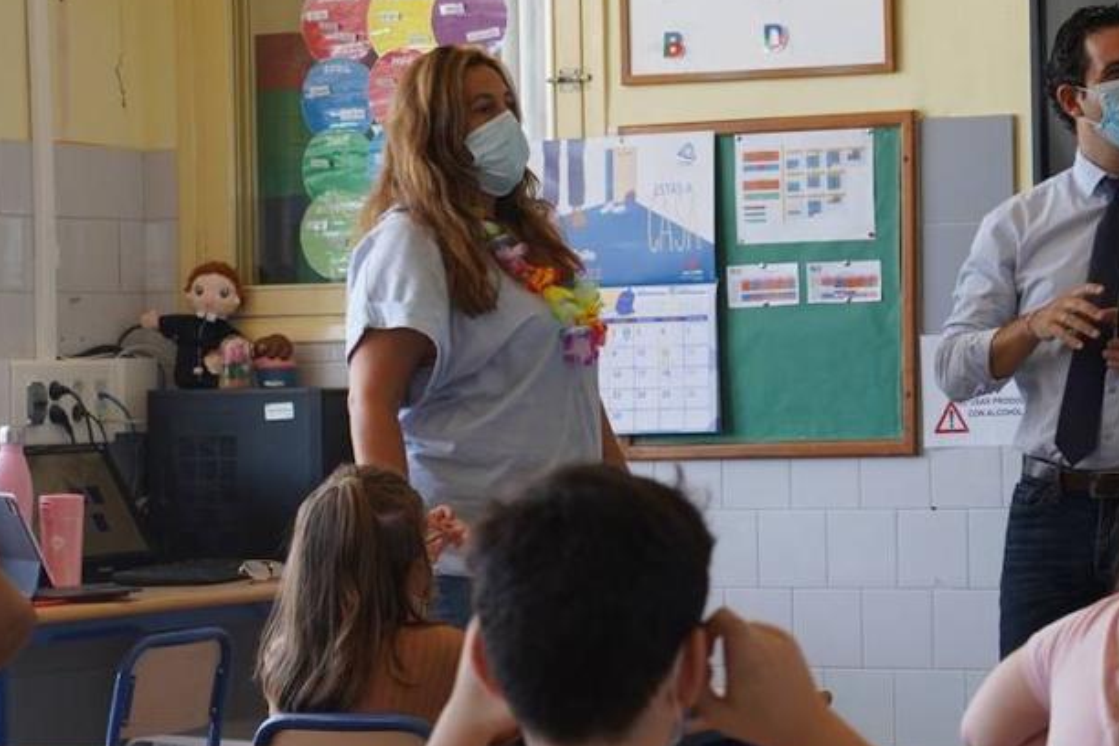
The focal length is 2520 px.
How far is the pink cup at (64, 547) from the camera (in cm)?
516.0
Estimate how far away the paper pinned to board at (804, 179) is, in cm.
555.1
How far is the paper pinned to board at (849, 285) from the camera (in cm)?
552.0
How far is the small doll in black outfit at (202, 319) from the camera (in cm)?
598.8
